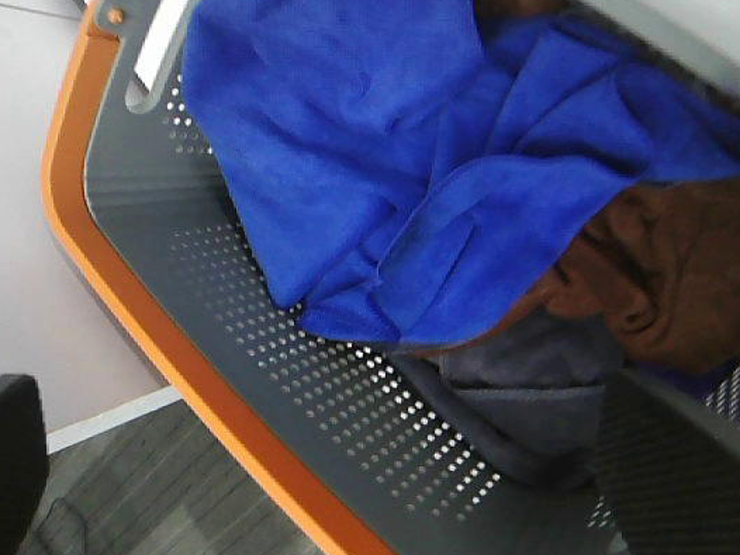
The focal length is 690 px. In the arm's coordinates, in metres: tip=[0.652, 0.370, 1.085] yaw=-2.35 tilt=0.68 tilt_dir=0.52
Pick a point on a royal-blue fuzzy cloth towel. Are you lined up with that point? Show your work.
Royal-blue fuzzy cloth towel: at (414, 162)
Going straight down, the gripper lands at: (678, 215)
Gap right in the image ≈ -0.141 m
Gap up in the image ≈ 0.021 m
Image right, in the arm's axes = (cos(yaw), sin(yaw)) = (cos(-2.35), sin(-2.35)) = (-0.703, -0.711)
Image up, in the arm's axes = (-sin(yaw), cos(yaw)) = (0.711, -0.703)
Move = gap right × image right + gap up × image up = -0.141 × (-0.703, -0.711) + 0.021 × (0.711, -0.703) = (0.114, 0.085) m
Target = tip + move = (0.652, 0.370) + (0.114, 0.085) = (0.766, 0.455) m
Distance to move = √(0.114² + 0.085²) = 0.142 m
Lined up (within 0.02 m)? 0.142 ≥ 0.02, so no
